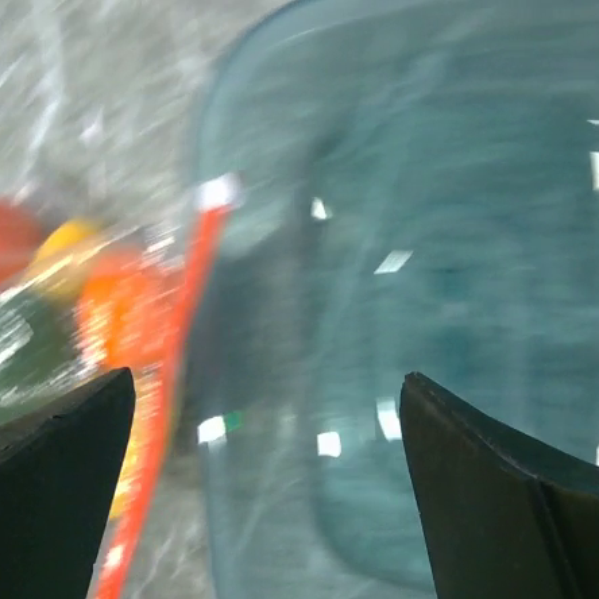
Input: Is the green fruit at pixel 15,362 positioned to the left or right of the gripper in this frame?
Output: left
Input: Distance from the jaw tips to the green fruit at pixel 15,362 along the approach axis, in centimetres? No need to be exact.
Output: 8
